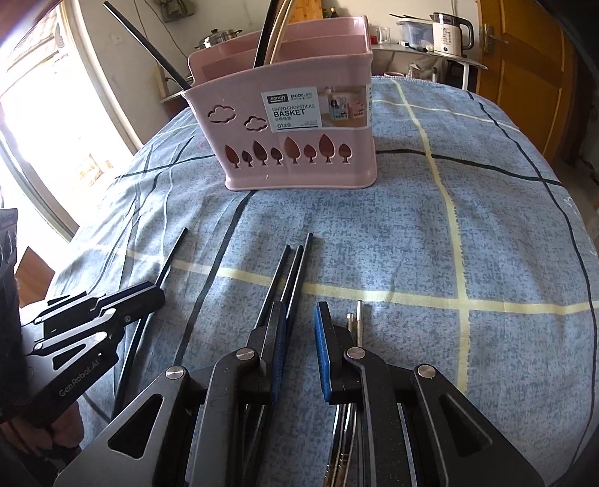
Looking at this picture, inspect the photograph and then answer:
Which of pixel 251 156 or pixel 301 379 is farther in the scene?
pixel 251 156

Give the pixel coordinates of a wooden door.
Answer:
(524, 75)

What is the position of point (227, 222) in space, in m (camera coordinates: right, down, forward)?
(-0.058, -0.024, 0.185)

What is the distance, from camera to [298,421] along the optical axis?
0.315 feet

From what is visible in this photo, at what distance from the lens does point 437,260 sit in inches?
5.05

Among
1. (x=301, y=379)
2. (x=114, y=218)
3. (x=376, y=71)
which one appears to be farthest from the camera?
(x=376, y=71)

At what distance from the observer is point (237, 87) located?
126 millimetres

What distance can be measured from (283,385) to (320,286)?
0.062m

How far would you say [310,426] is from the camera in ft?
0.306

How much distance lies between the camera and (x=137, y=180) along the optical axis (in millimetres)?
293

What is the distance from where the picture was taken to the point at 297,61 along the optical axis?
106mm

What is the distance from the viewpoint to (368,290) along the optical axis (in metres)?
0.129

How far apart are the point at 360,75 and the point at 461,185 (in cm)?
12.6

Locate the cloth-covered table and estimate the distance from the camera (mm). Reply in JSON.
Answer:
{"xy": [486, 224], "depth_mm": 131}

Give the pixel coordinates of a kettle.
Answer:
[453,27]

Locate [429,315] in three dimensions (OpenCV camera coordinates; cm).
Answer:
(7.4, 3.6, 11.1)

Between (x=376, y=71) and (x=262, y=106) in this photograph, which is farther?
(x=376, y=71)

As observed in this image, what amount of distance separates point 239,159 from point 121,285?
0.164 meters

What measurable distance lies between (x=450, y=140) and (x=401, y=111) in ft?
0.307

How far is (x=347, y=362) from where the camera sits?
0.074 m
